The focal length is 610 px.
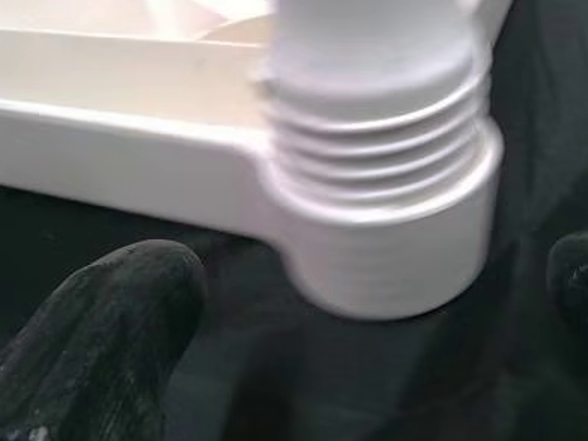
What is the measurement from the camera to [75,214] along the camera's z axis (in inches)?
6.81

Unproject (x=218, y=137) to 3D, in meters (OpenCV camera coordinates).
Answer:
(-0.017, -0.019, 0.138)

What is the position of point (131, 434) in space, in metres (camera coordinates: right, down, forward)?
(-0.019, 0.025, 0.073)

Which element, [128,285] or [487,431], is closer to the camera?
[128,285]

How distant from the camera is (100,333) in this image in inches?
2.70

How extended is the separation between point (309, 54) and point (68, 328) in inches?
2.26

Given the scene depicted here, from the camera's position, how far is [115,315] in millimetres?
72

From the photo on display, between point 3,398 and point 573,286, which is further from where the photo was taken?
point 573,286

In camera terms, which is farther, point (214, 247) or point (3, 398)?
point (214, 247)

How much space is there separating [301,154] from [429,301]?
0.04m

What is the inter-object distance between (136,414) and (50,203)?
4.72 inches

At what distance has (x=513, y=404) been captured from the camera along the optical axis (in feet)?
0.36

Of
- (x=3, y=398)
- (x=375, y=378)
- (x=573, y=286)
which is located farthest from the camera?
(x=375, y=378)

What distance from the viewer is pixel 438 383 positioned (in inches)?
4.68

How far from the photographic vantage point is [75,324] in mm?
69

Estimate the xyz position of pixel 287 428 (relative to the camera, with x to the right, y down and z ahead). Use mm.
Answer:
(-1, 40, 119)

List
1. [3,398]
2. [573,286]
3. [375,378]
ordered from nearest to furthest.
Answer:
[3,398] < [573,286] < [375,378]

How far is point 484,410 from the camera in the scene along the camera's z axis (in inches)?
4.40

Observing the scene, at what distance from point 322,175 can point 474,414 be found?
52 millimetres

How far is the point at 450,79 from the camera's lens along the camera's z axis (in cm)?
10.1

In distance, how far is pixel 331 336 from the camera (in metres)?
0.13

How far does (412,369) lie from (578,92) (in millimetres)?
117
